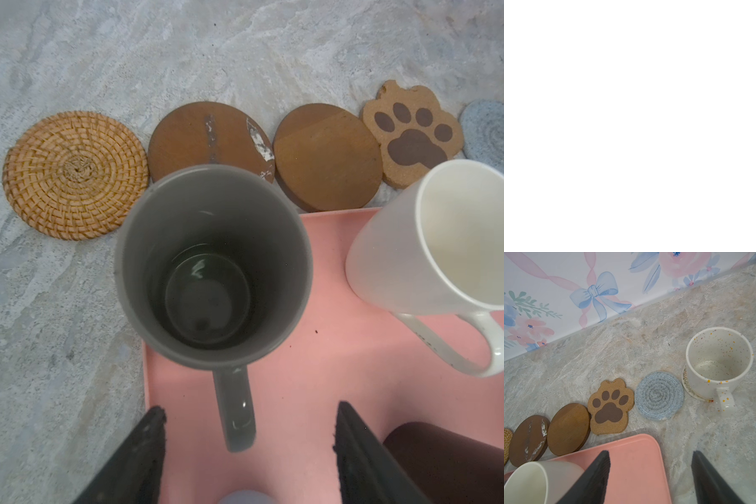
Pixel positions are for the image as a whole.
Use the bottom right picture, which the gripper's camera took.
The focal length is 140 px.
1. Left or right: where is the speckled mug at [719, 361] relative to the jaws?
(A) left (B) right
B
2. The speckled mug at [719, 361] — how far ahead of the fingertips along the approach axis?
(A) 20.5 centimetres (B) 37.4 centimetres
A
